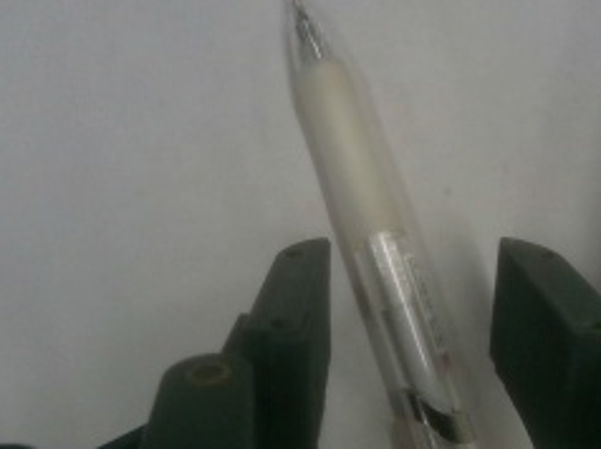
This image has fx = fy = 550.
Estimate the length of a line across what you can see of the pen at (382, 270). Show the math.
Real size ≈ 1.5 cm
Edges: (351, 280), (419, 260)
Apparent size = √((419 − 351)² + (280 − 260)²) = 71 px
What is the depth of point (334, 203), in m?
0.12
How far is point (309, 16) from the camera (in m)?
0.12
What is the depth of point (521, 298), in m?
0.09
